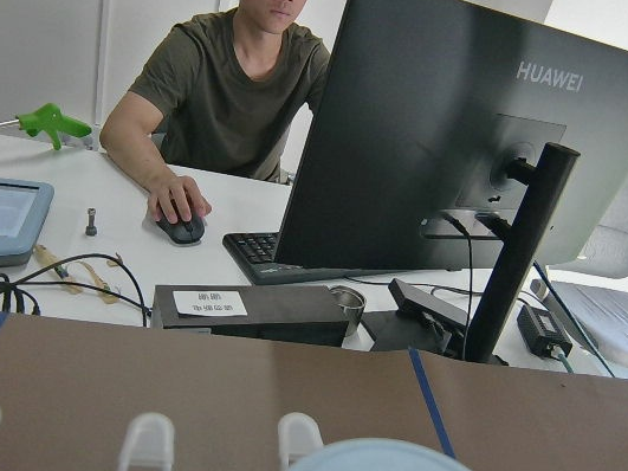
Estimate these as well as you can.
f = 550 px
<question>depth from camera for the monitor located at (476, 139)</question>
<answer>Approx. 0.619 m.</answer>
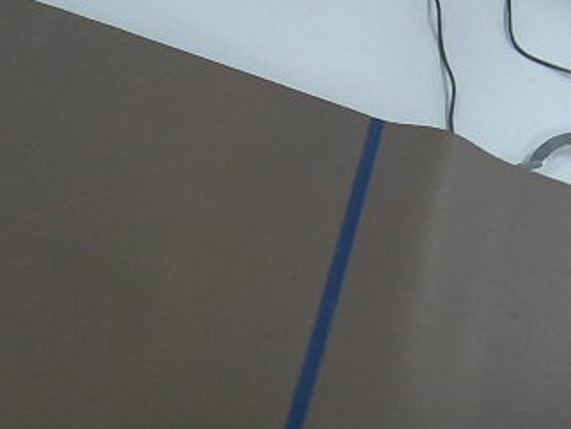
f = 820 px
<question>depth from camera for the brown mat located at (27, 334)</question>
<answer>Approx. 0.455 m.</answer>
